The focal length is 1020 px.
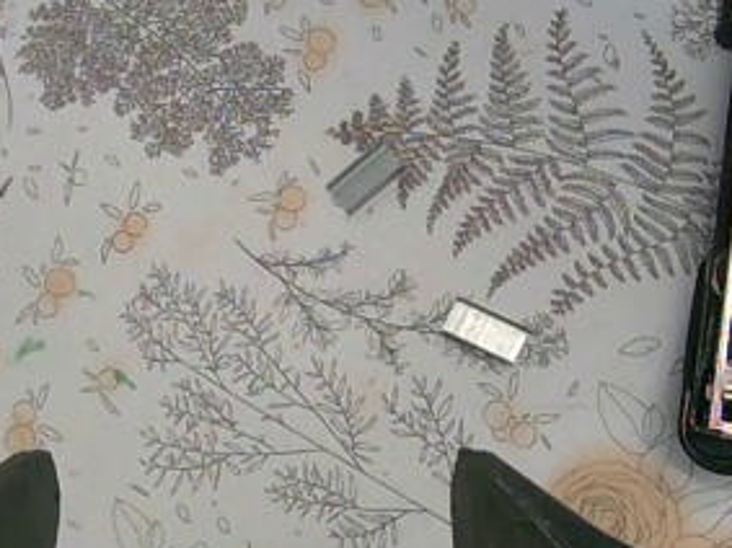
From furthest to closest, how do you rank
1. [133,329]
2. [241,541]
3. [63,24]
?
[63,24]
[133,329]
[241,541]

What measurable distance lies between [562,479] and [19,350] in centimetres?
20.4

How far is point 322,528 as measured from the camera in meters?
0.340

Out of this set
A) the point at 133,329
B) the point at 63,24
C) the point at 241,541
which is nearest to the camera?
the point at 241,541

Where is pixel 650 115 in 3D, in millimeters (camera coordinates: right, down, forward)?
(93, -52, 349)

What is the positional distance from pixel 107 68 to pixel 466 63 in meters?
0.138

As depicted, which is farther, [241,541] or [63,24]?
[63,24]

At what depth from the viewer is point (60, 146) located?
0.391 metres

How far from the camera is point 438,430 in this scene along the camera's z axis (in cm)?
34.0

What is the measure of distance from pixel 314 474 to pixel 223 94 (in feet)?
0.475

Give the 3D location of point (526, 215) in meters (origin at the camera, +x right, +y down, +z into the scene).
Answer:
(0.053, -0.019, 0.350)

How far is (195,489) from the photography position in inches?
13.83

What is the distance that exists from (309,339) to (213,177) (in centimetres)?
7.2

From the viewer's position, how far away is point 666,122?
348 millimetres

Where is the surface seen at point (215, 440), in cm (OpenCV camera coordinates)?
(-5.3, 5.9, 35.4)

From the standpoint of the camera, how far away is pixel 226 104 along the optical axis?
0.380 meters

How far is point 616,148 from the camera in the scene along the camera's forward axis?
349 millimetres

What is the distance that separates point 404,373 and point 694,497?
3.88 inches

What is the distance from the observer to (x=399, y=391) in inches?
13.59

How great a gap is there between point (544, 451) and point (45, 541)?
222 millimetres

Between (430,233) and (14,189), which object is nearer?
(430,233)

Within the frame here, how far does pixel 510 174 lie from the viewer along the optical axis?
0.354m
